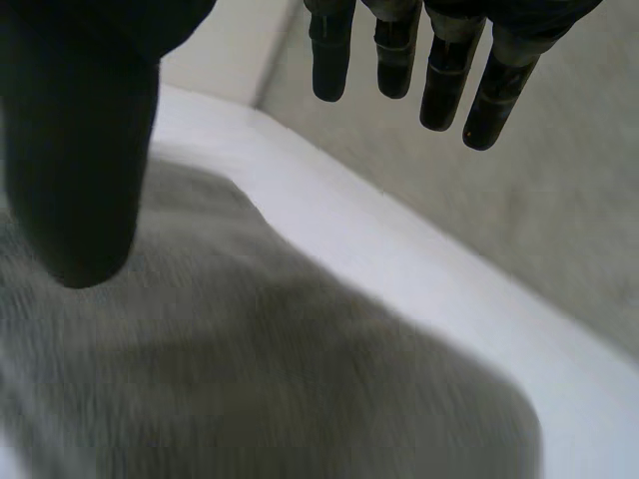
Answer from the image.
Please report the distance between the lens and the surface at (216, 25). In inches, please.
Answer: 29.3
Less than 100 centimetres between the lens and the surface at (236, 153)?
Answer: Yes
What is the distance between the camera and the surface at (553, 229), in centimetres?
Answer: 57.4
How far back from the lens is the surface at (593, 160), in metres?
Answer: 0.539
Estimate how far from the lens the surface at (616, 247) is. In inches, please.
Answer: 20.8
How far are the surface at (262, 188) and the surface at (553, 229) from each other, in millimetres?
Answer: 431
